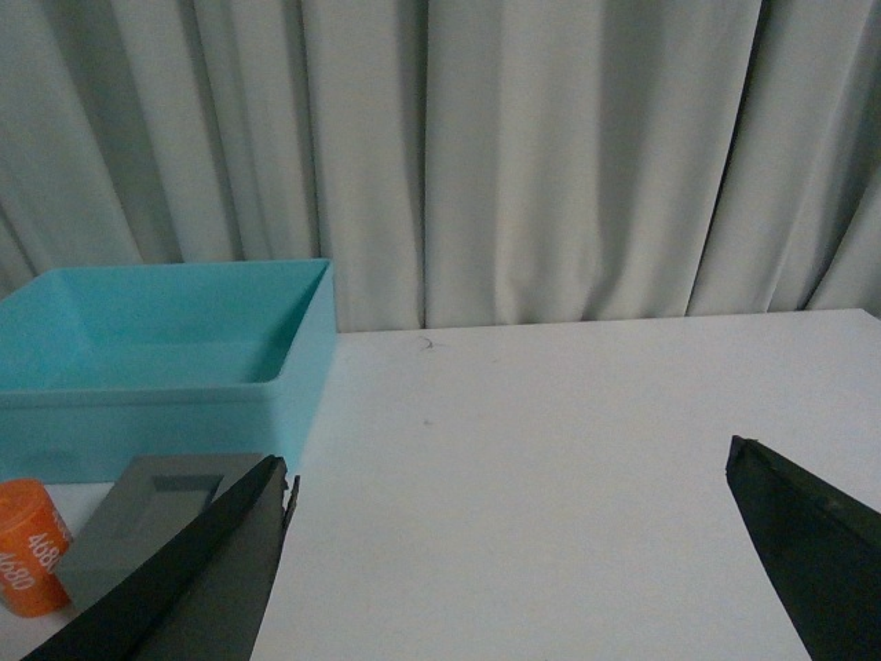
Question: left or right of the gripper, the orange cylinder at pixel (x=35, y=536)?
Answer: Left

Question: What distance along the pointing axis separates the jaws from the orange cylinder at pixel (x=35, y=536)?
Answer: 6.0 inches

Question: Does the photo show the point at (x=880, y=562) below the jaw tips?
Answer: Yes

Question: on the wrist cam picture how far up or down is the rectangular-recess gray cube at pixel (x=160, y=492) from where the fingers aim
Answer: 7.9 inches down

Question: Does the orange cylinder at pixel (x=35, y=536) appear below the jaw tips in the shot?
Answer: Yes

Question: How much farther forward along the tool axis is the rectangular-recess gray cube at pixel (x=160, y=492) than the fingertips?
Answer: 7.3 inches

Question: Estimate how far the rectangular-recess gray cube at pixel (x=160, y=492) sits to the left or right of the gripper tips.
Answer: 7.7 inches to the left

